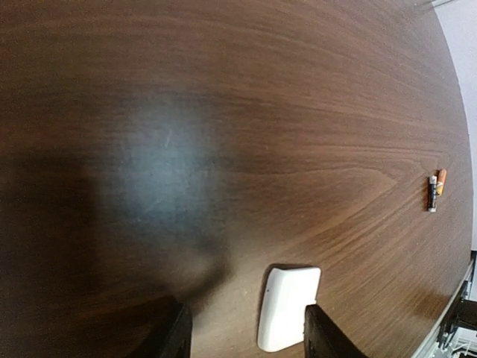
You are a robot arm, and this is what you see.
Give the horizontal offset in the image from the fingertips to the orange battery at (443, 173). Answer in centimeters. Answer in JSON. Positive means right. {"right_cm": 25.6}
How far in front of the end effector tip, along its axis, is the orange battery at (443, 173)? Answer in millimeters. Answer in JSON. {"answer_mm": 182}
